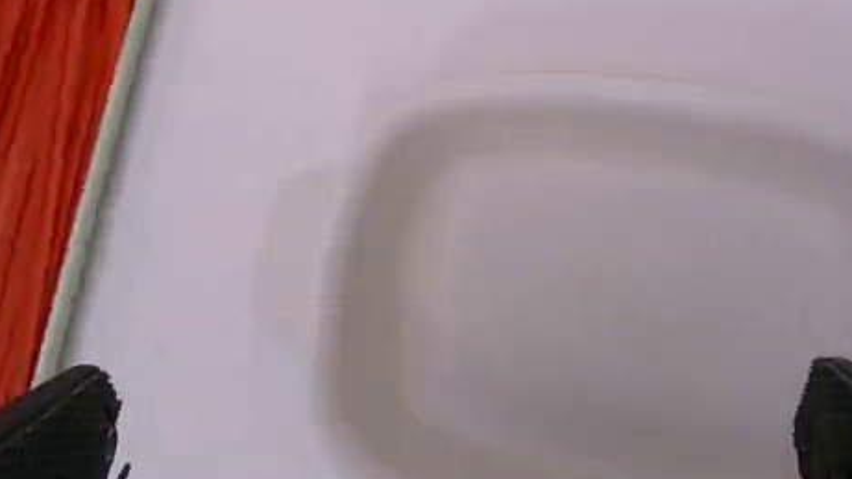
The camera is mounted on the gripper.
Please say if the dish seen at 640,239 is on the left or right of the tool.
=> Pretty sure it's right.
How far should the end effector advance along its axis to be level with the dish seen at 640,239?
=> 0.146 m or so.
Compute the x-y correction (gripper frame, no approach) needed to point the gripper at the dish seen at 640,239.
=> The gripper should go 0.064 m right and 0.072 m down.
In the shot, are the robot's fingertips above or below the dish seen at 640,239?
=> In the shot, the robot's fingertips are below the dish seen at 640,239.
